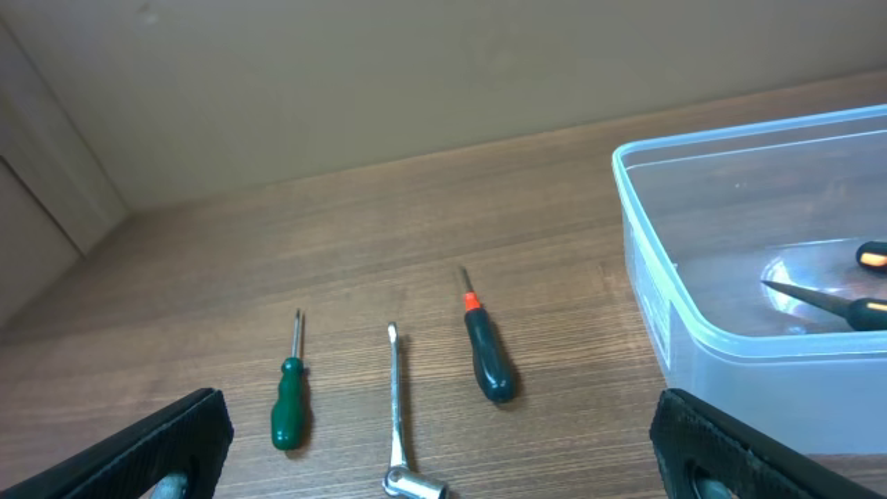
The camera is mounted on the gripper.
> Panning which way, left or right, would carry the screwdriver @ 287,413 out of view before it ever reaches the centre? Format: JSON
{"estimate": "right"}
> In an image editor, if I drag the gripper horizontally until it overlaps the screwdriver @ 287,413, which direction, right or left, do I drag? Format: JSON
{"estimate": "left"}
> To keep a napkin apart from the container @ 756,198, which side of the photo, left or right, should it be placed on? Format: JSON
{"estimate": "left"}
